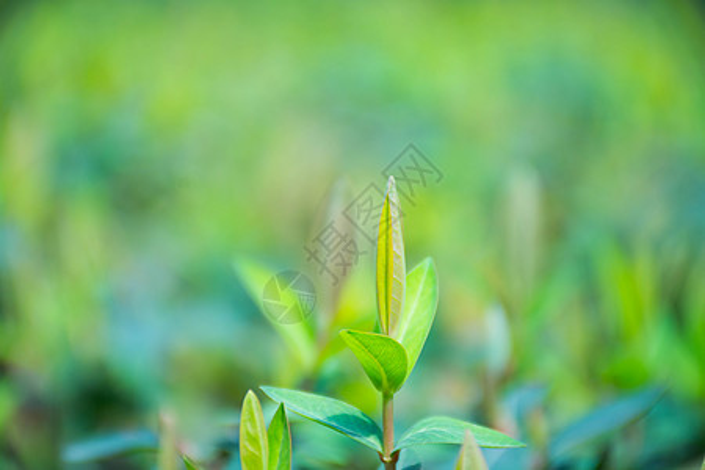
Operator: Tell me how far into the scene the leaf pair near x=372, y=431 sits, measured from the camera. Answer in centimetres.
Robot: 24.9
Operator: The leaf pair near x=372, y=431 length, in centimetres?
Robot: 6.3
Operator: What's the physical length of the young leaf near x=390, y=262, in centimetres?
Robot: 3.6
Operator: How much distance separates the camera from the young leaf near x=390, y=262, in centimetres?
Robot: 23.9
